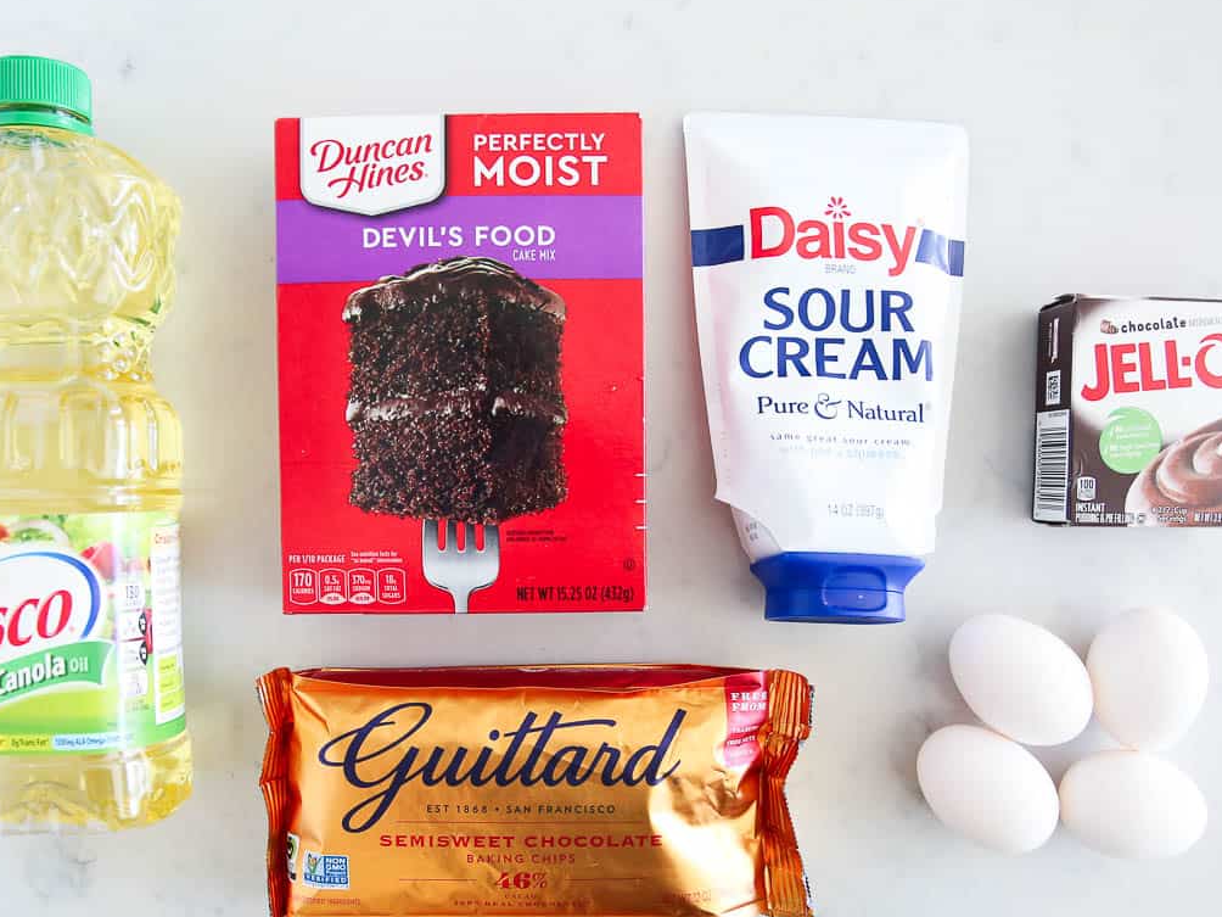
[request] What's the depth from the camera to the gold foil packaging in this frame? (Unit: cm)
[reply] 38.3
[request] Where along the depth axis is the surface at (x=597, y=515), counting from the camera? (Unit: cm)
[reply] 39.4
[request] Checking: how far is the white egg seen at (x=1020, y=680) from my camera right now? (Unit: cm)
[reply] 38.1
